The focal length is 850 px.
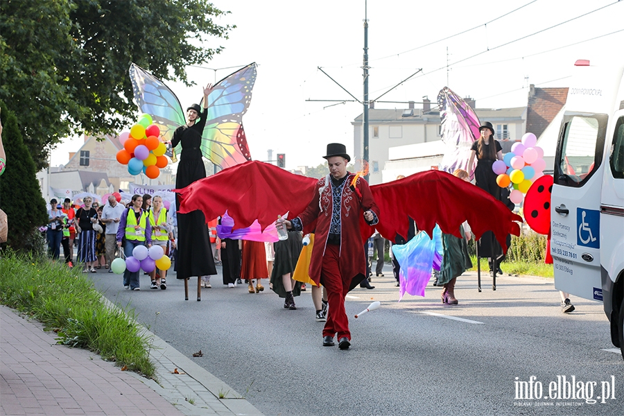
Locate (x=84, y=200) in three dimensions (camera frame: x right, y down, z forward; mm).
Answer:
(-6385, -205, 23812)

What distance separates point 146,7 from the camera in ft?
87.5

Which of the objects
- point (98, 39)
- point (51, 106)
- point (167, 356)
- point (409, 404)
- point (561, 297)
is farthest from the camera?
point (98, 39)

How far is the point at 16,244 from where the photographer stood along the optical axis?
694 inches

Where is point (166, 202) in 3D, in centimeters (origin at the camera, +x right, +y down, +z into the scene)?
(-453, -16, 2642)

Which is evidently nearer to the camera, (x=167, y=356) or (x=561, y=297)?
(x=167, y=356)

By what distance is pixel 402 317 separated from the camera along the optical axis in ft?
39.3

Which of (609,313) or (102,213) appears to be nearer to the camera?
(609,313)

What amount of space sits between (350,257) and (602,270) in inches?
110

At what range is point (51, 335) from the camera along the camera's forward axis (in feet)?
29.4

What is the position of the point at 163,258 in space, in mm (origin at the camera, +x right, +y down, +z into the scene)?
(-2663, 904, 15234)

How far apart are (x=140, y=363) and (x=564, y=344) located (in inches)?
181

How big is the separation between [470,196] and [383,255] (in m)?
10.0

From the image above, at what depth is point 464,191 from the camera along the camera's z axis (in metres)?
10.3

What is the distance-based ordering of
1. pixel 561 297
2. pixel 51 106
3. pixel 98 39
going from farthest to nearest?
pixel 98 39 → pixel 51 106 → pixel 561 297

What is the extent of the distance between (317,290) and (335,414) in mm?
5043

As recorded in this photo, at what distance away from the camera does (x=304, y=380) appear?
24.9 feet

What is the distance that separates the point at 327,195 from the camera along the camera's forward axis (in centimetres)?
933

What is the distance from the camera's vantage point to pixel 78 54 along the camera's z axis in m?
25.0

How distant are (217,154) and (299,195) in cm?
416

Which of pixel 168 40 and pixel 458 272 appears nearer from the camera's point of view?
pixel 458 272

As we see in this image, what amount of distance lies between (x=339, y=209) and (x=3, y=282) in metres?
5.93

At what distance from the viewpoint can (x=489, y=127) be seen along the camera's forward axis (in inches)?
540
